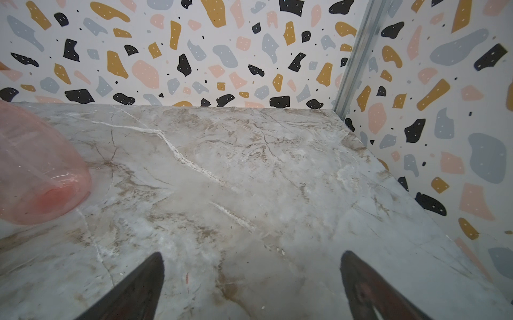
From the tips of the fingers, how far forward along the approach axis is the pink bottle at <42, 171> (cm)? 9.3cm.
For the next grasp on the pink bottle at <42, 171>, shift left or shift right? Left.
